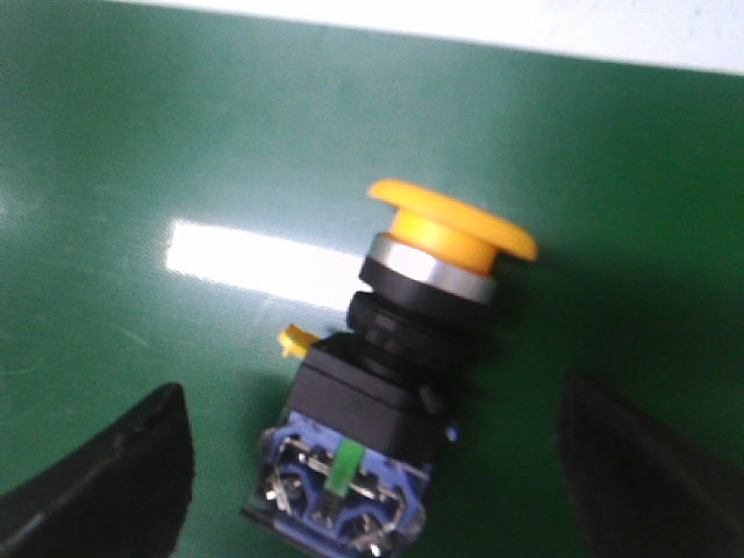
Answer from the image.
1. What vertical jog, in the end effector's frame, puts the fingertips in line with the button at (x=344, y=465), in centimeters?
0.9 centimeters down
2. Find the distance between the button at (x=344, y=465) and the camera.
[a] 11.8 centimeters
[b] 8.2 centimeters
a
